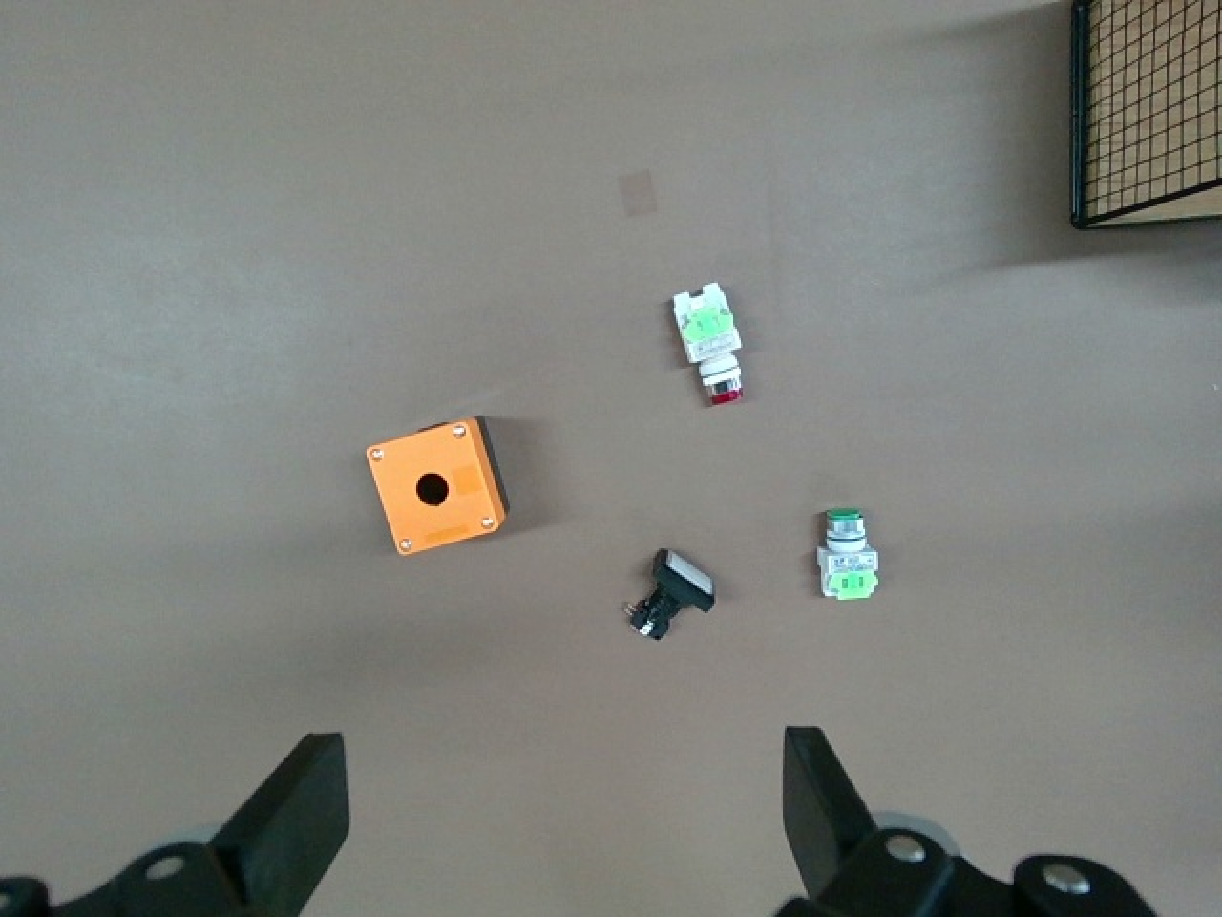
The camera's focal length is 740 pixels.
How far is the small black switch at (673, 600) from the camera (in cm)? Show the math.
Physical size ≈ 6.6 cm
Opposite edges: (654, 639), (692, 562)
Size in pixels = √((692 - 654)² + (639 - 562)²) = 86 px
Distance from the camera = focal length · physical size / size in pixels = 740 · 6.6 / 86 = 56.8 cm
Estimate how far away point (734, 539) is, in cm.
56.5
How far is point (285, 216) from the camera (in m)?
0.53
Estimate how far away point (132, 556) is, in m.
0.56
